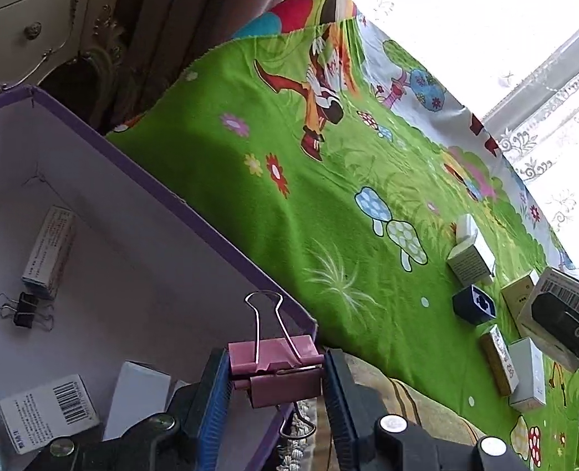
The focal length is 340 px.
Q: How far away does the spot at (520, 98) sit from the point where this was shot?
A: 0.620 m
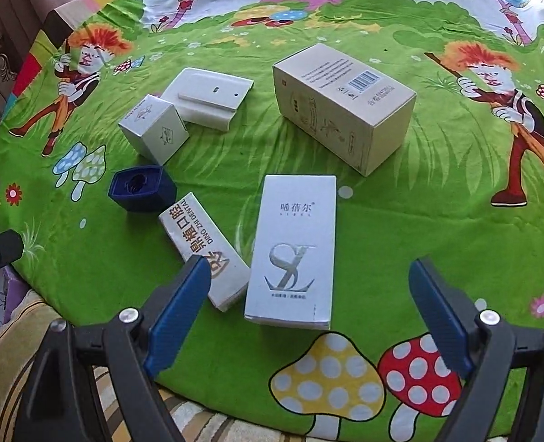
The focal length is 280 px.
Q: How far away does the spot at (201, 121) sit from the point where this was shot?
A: 0.232 m
